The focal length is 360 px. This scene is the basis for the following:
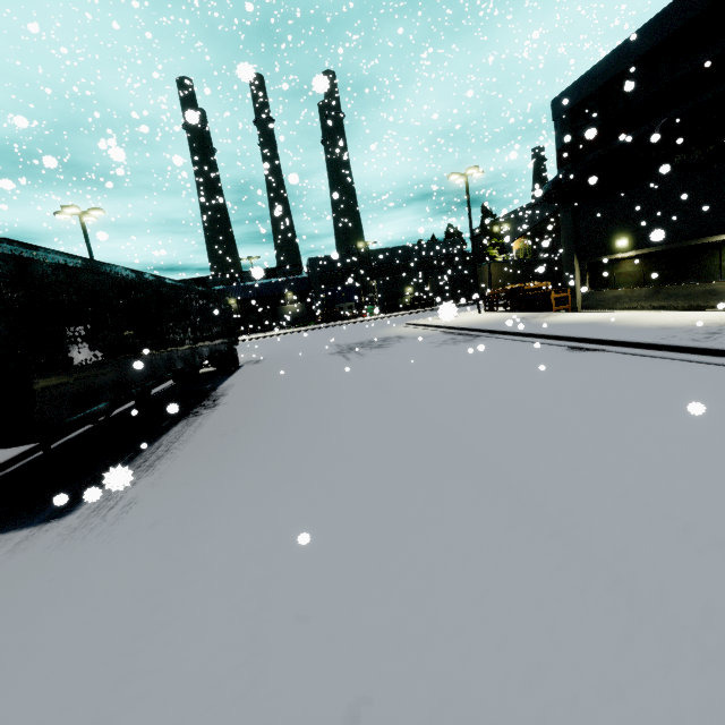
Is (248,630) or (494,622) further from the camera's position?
(248,630)

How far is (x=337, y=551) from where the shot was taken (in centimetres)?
362

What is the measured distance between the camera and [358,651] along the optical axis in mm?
2553

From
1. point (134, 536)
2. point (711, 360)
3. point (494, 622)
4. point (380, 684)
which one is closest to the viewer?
point (380, 684)

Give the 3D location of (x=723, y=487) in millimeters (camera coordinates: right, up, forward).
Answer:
(3686, -1279, 3703)

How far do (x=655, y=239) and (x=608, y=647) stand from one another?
3259 mm

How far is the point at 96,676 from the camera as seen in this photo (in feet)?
8.73

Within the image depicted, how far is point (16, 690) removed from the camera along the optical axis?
266cm

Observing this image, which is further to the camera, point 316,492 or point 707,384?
point 707,384

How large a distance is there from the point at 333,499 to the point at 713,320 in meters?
13.2

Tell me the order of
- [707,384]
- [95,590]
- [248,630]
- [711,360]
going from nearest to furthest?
[248,630], [95,590], [707,384], [711,360]

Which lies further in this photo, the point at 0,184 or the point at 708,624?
the point at 0,184

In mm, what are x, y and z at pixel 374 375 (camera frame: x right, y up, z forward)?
(392, -429, 11938)

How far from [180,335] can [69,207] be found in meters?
15.9

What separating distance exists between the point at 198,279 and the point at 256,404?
59.8 m

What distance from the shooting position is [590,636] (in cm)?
241

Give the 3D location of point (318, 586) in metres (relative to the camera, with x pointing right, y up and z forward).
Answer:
(-0.38, -1.97, 3.20)

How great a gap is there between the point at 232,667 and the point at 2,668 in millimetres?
1964

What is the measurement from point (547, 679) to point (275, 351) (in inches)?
943

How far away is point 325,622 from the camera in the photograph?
9.29ft

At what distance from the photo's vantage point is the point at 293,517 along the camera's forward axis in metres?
4.34

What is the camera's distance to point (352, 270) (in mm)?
57000

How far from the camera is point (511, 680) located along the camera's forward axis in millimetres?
2217
